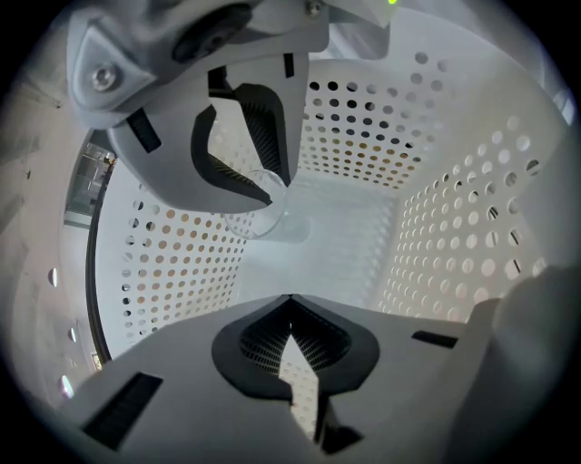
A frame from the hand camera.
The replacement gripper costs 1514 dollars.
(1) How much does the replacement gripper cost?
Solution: 1514 dollars
(2) Which of the two, the spot at (x=283, y=137) or the spot at (x=197, y=264), is further from the camera?
Solution: The spot at (x=197, y=264)
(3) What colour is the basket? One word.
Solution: White
(4) Report the depth value at the spot at (x=268, y=272). (in m) Round it.
Solution: Approx. 0.24 m
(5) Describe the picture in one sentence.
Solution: Gripper jaws with dark ridged pads reach into a basket with holes in its sides, where a clear round object can be seen.
(6) What's the camera's distance to the basket floor at (x=337, y=218)? (in m) Round it.
Solution: Approx. 0.22 m
(7) Which is further off, the spot at (x=261, y=254) or the spot at (x=211, y=272)?
Solution: The spot at (x=261, y=254)
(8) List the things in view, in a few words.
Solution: Gripper jaws, perforated basket, clear round object
